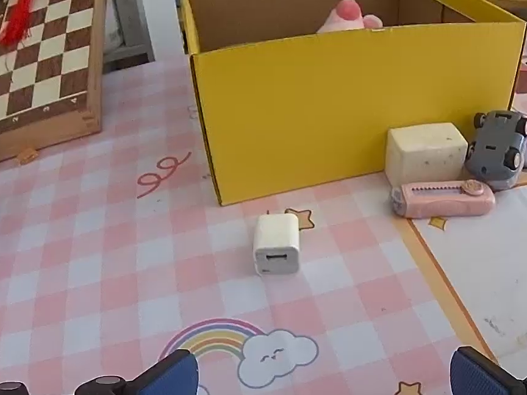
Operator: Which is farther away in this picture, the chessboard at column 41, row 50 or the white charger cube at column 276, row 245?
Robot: the chessboard
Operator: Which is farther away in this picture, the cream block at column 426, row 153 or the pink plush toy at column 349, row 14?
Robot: the pink plush toy
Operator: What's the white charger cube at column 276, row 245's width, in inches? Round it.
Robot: 1 inch
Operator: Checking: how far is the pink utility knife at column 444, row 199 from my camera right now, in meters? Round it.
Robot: 0.30 meters
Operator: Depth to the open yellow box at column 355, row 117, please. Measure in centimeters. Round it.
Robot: 30 centimeters
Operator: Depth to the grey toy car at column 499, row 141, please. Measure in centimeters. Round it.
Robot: 31 centimeters
